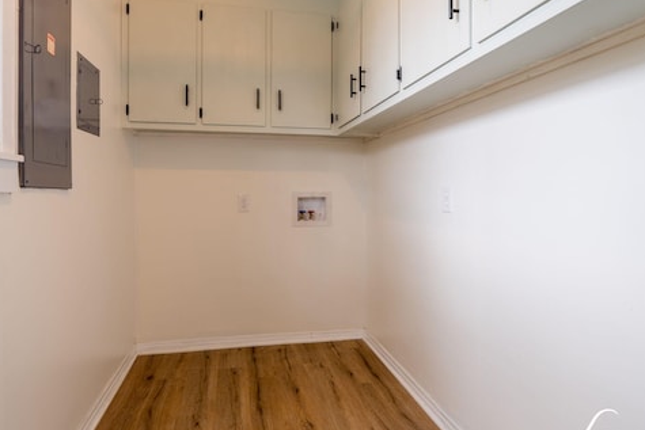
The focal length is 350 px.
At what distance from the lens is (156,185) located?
8.11ft

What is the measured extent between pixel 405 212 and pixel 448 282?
57 centimetres

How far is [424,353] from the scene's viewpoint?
2.03 meters

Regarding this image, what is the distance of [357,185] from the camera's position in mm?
2810

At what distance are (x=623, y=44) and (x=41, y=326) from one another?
81.6 inches

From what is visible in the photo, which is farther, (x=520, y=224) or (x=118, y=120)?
(x=118, y=120)

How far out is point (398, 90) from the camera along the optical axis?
1621mm

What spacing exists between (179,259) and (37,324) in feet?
4.30

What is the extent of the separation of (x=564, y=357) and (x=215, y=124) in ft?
7.06

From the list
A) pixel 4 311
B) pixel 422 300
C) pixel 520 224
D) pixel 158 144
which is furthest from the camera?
pixel 158 144

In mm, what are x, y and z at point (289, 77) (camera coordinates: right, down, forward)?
(-234, -957, 2391)

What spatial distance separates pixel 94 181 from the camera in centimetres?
174

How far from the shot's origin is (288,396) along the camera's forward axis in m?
2.04

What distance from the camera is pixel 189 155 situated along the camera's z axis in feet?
8.23

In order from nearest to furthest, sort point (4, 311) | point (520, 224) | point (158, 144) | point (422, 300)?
point (4, 311) → point (520, 224) → point (422, 300) → point (158, 144)

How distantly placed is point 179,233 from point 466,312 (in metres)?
1.93

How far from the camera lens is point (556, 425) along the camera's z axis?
4.05ft

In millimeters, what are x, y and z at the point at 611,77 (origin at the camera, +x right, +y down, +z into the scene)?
(820, -394, 1026)

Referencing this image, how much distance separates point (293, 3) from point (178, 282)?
2161 millimetres

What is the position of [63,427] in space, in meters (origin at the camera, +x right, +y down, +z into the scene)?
(-1.07, 0.88, 1.44)

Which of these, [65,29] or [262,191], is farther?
[262,191]

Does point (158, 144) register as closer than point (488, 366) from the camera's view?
No

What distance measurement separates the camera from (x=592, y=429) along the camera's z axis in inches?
44.0
